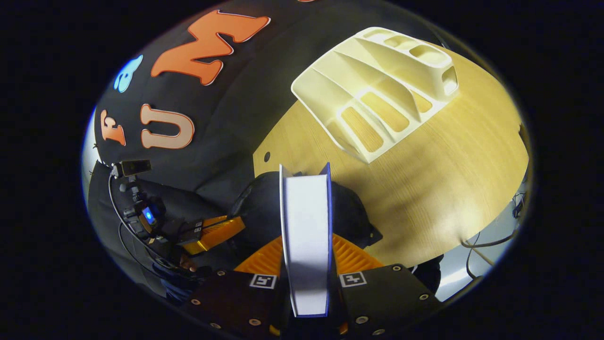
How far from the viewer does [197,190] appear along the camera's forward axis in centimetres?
82.9

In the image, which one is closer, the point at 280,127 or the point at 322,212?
the point at 322,212

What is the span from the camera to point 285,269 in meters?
0.086

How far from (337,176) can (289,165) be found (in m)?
0.219

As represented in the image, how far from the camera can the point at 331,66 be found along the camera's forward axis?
0.285 m

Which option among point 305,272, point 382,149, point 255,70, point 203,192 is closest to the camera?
point 305,272

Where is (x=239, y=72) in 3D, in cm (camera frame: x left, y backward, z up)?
(21.6, -36.9, 39.1)

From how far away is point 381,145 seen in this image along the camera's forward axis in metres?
0.314

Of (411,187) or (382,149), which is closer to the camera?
(411,187)

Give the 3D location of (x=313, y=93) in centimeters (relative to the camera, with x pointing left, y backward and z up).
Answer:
(-2.7, -35.0, 24.1)

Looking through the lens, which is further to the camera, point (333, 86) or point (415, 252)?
point (333, 86)

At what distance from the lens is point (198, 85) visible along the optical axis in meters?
0.340

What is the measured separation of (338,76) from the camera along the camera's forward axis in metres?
0.314

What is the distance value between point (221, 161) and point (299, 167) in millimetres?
522

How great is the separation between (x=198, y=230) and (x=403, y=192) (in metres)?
0.399

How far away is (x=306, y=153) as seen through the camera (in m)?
0.498

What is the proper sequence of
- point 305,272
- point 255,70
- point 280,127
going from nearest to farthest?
point 305,272 → point 255,70 → point 280,127

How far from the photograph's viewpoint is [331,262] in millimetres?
91

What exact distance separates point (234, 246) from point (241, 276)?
0.721ft

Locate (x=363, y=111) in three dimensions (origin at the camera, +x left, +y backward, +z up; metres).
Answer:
(-0.166, -0.360, 0.194)

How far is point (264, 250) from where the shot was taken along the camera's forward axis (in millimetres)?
109

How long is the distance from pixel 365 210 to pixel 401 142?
190mm

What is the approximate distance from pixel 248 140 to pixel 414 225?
0.760 meters
